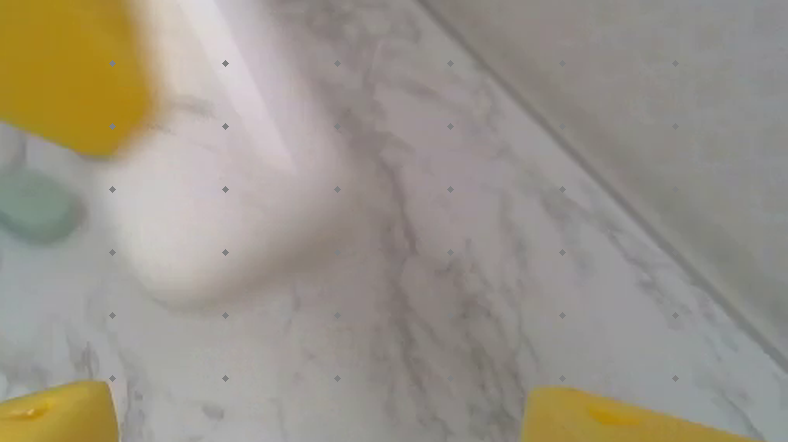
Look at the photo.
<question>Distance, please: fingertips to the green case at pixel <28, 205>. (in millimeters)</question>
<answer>Looks like 362 millimetres.</answer>
